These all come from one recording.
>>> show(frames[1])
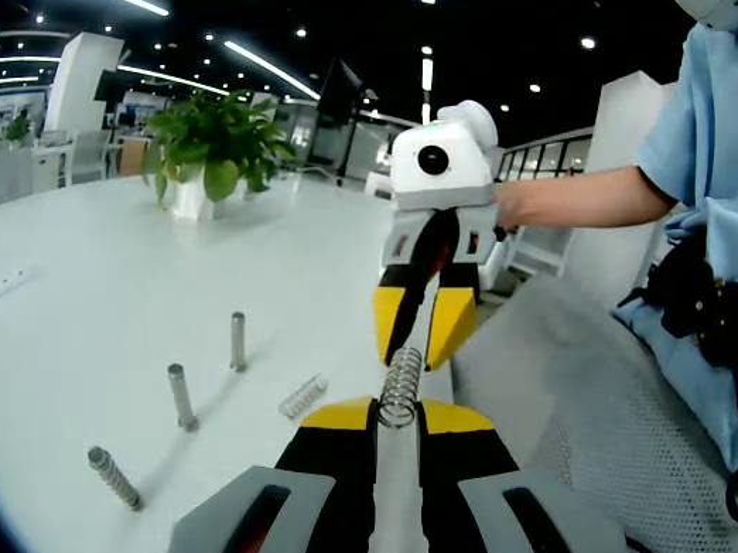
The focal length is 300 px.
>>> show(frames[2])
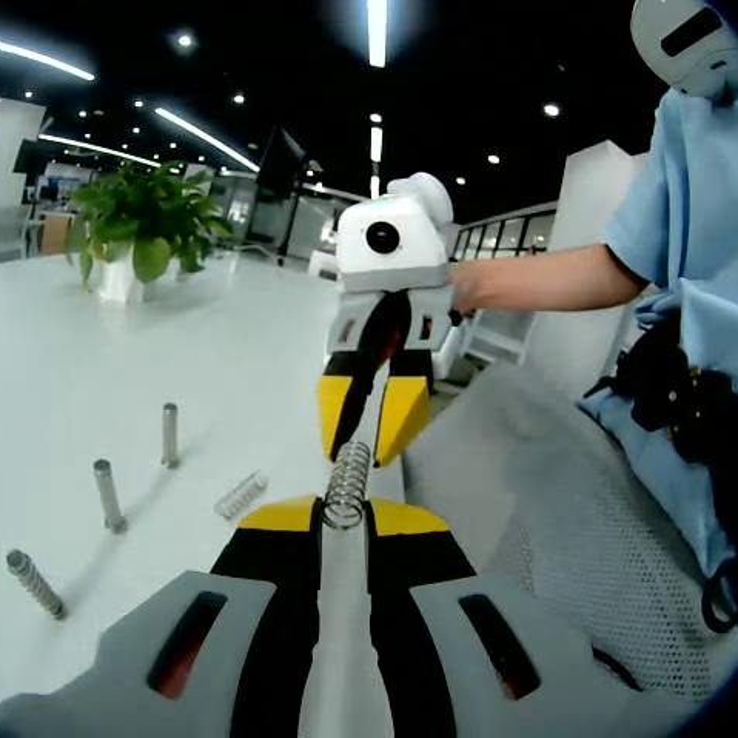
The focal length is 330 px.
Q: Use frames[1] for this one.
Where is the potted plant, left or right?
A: left
